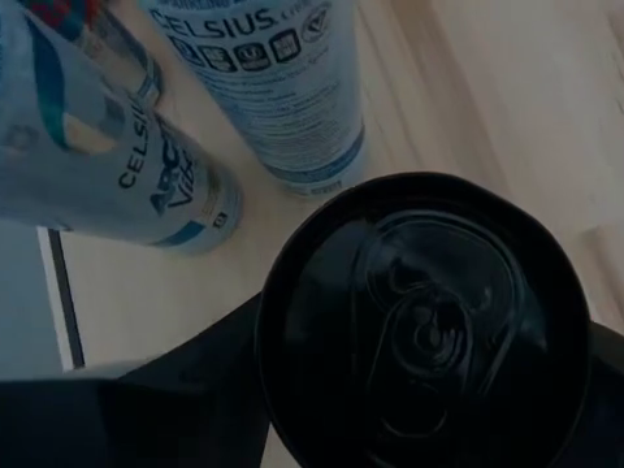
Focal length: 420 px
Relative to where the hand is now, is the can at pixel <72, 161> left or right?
left
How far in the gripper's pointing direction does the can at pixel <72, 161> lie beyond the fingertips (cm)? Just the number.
1.9
